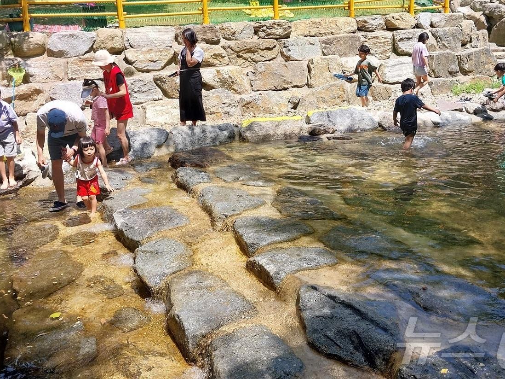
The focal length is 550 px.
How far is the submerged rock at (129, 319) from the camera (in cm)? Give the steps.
Opposite edges: (110, 319), (150, 319)
True span: about 28.3 cm
Span in the image = 150 - 110 = 40 px
Distance from the camera = focal length * true span / span in the image = 550 * 28.3 / 40 = 389.1 cm
